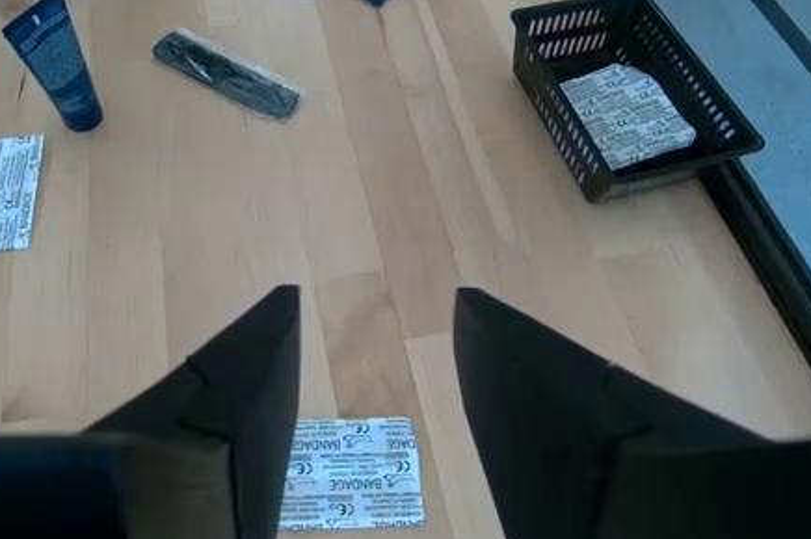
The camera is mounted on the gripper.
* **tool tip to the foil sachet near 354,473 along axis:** 0.16 meters.
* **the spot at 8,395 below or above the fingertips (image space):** Below.
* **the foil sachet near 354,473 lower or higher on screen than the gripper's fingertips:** Lower.
